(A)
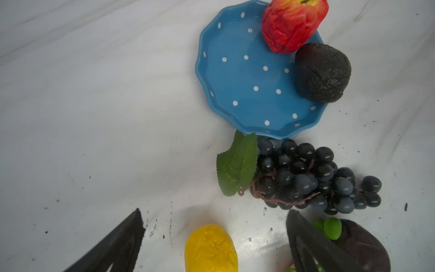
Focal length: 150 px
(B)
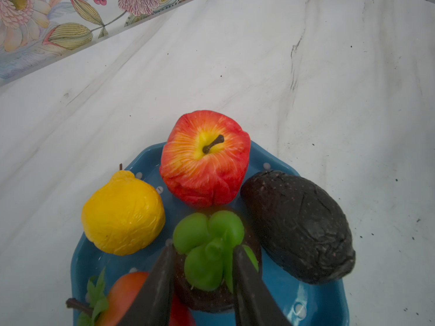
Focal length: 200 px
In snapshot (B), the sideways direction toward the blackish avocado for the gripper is right.
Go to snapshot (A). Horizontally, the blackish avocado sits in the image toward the right.
